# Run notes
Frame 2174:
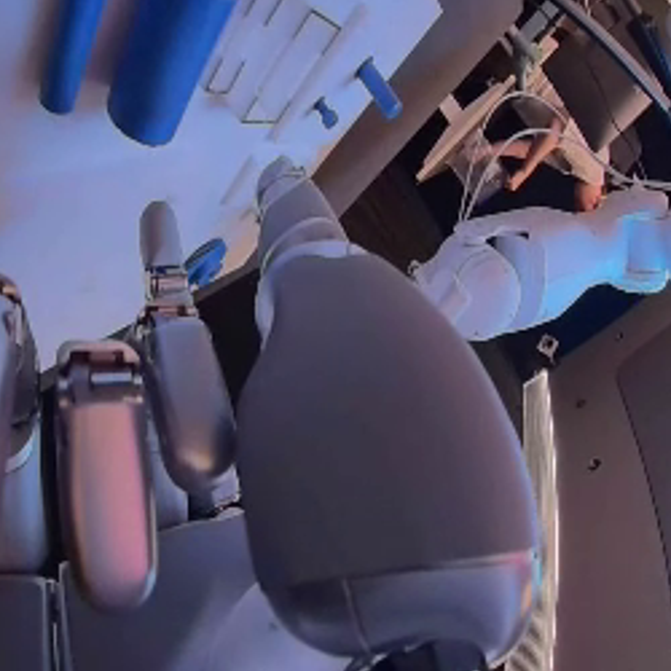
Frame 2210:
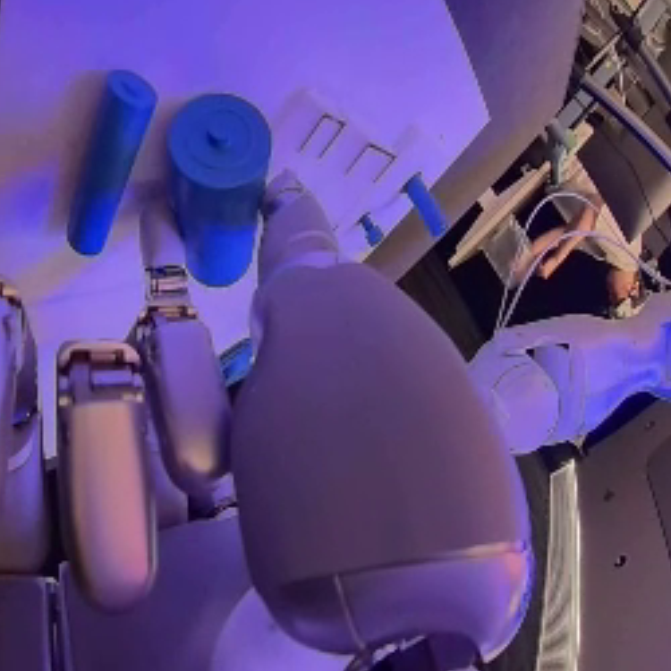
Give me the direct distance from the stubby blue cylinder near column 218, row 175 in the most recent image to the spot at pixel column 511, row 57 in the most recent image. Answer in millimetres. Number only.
291
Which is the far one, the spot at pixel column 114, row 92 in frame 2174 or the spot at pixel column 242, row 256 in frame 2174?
spot at pixel column 242, row 256 in frame 2174
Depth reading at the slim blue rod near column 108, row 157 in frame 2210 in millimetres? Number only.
77
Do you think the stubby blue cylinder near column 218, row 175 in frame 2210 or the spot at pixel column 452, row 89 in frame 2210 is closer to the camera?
stubby blue cylinder near column 218, row 175 in frame 2210
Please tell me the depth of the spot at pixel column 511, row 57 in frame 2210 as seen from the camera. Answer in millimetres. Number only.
260
